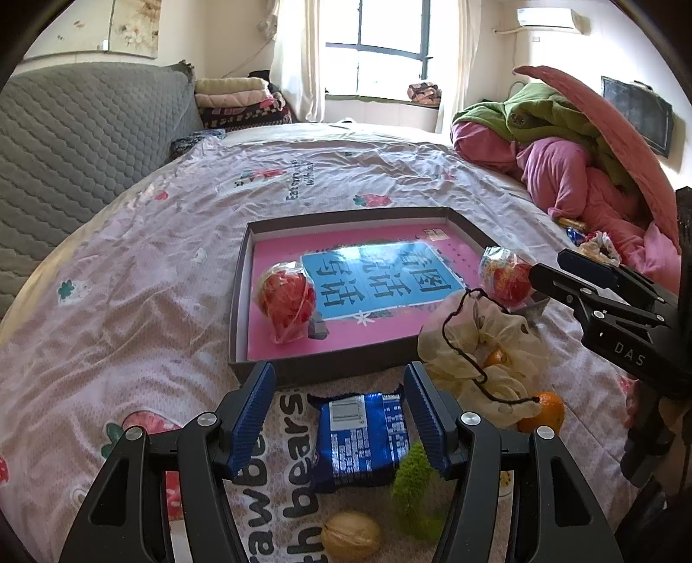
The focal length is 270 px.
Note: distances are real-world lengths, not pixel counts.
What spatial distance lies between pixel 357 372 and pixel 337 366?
0.020 meters

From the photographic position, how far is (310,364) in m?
0.177

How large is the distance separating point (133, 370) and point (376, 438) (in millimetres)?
213

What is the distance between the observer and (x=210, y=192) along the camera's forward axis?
0.464 metres

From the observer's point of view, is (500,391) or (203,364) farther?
(203,364)

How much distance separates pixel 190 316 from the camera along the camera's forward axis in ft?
0.767

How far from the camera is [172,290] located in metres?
0.246

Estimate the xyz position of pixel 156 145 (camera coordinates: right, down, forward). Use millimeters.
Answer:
(-792, -647, 798)

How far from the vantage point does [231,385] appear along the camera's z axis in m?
0.185

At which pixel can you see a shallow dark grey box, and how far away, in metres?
(242,303), 0.235 metres

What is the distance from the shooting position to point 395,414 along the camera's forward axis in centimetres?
14.5

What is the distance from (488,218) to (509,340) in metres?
0.372

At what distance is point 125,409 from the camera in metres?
0.142

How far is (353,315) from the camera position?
24.3 centimetres

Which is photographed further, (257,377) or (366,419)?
(366,419)

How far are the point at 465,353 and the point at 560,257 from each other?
0.452 feet

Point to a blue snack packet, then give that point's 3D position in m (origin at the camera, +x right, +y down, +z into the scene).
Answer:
[363,438], at (0.012, 0.079, 0.136)

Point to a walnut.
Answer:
(350, 537)

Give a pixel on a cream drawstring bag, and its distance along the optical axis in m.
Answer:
(472, 347), 0.159 m

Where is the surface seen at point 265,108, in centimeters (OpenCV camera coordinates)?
(-51.7, -126.6, 141.9)

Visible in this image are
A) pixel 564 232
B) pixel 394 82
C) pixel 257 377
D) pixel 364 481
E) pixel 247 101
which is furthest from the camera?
pixel 394 82
